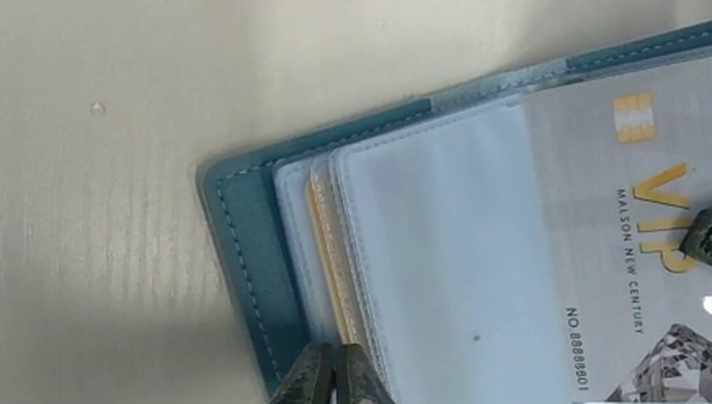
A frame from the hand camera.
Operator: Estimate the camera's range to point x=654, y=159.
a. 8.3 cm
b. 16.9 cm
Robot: b.
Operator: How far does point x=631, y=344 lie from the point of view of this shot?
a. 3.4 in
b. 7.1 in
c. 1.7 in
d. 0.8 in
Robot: b.
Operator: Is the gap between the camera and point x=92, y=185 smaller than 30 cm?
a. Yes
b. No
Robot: a.
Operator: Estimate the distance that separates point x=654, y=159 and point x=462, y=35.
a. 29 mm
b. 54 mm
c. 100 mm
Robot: b.
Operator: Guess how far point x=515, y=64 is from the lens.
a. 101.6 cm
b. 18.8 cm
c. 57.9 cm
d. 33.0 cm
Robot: b.
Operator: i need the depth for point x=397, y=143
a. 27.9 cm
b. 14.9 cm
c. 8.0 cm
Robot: b.
